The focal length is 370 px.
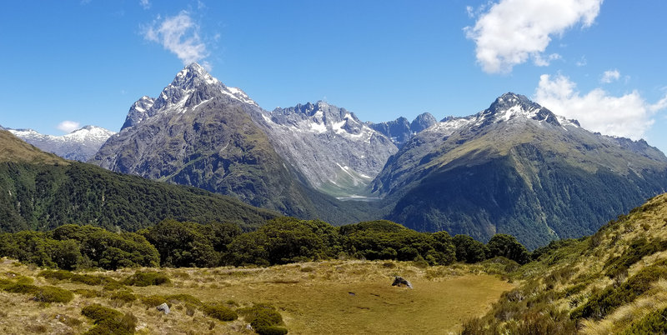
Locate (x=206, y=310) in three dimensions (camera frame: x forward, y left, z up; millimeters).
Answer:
(30172, 10320, -11606)

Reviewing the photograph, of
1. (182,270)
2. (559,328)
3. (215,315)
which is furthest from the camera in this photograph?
(182,270)

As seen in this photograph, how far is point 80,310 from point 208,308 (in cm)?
883

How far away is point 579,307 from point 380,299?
2288 centimetres

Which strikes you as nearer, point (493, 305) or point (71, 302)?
point (71, 302)

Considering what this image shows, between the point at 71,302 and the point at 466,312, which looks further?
the point at 466,312

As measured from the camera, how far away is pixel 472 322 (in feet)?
94.0

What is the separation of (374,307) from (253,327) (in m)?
13.9

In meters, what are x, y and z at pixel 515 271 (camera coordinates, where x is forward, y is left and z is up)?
(63.75, -31.24, -17.80)

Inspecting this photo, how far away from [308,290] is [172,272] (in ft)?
69.6

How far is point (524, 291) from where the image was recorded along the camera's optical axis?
3547cm

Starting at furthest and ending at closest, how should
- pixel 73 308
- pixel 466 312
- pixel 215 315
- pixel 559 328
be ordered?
1. pixel 466 312
2. pixel 215 315
3. pixel 73 308
4. pixel 559 328

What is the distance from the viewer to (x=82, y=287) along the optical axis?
3575 centimetres

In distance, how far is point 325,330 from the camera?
30609 millimetres

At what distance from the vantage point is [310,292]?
42.3m

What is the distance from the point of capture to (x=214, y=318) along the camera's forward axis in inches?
1160

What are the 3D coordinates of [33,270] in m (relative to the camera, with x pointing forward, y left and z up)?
(41.03, 33.08, -11.37)

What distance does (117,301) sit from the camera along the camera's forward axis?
1136 inches

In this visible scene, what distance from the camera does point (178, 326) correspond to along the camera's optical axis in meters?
26.2

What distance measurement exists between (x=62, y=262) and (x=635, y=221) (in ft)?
319

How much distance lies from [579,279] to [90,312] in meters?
39.1

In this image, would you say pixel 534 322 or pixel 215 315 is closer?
pixel 534 322

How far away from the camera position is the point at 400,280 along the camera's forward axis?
1886 inches
